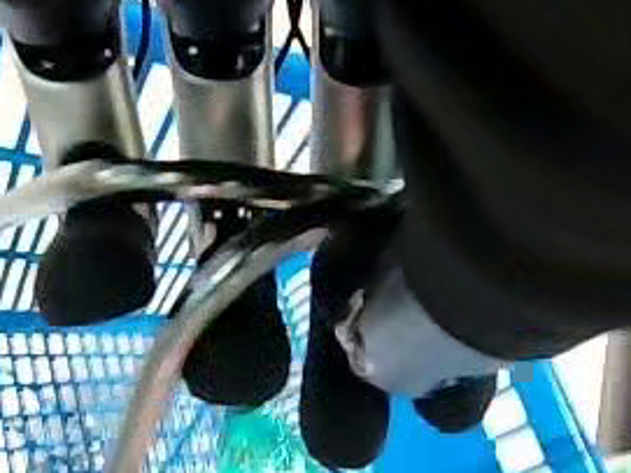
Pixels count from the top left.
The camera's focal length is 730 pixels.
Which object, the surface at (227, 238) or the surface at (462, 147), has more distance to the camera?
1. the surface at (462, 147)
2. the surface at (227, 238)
2.
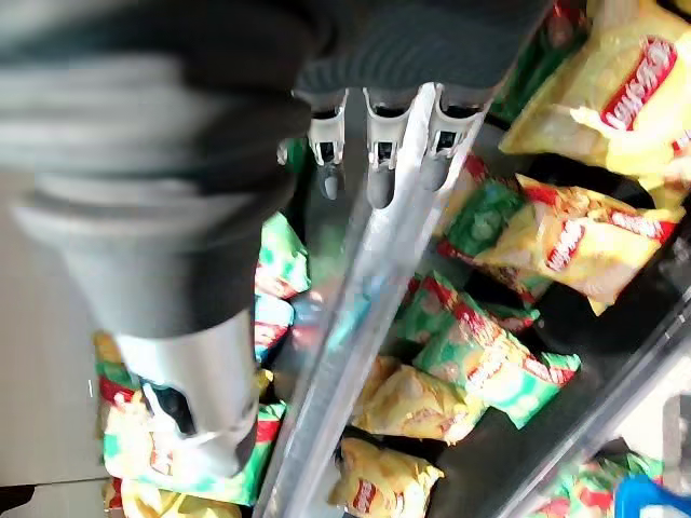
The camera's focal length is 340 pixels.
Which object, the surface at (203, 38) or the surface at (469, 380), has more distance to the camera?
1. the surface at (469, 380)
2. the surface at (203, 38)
1.
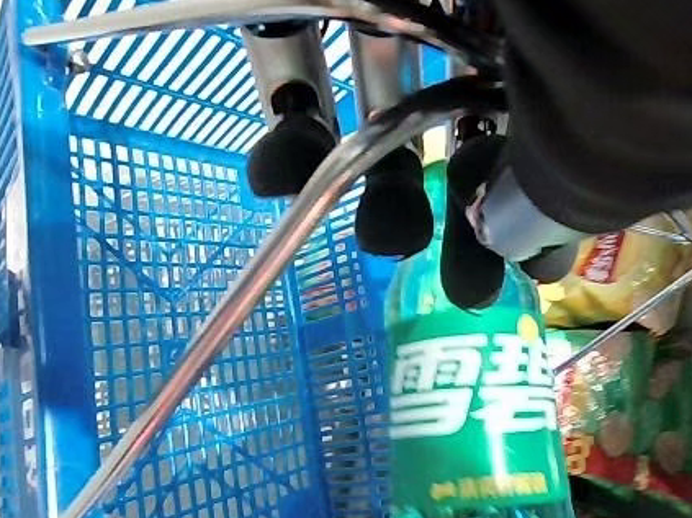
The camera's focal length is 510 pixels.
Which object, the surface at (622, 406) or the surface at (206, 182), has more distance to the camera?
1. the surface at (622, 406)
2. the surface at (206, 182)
1.
